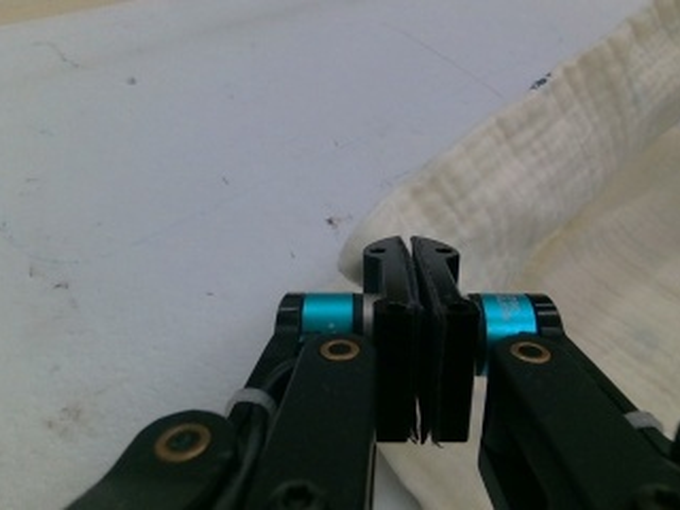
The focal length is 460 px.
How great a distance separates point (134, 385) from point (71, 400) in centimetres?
2.0

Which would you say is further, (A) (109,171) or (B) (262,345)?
(A) (109,171)

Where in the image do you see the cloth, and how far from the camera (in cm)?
(591, 160), 19.3 cm

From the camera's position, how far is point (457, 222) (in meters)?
0.164

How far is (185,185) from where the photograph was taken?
0.227 m

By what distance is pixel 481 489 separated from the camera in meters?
0.154

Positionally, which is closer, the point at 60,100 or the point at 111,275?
the point at 111,275

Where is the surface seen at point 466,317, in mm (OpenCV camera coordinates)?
(22, 11, 77)

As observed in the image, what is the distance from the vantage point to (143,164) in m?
0.234

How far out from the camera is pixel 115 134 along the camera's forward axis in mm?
246

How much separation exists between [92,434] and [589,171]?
0.708 ft

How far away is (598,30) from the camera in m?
0.387

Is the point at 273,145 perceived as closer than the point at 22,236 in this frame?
No

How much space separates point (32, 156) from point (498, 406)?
247mm

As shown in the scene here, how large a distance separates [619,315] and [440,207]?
0.361 feet

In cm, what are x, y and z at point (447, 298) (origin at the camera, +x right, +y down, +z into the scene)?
(2.0, 0.8, 8.3)

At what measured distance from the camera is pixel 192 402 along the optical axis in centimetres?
16.4

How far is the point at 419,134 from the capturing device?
0.271 m
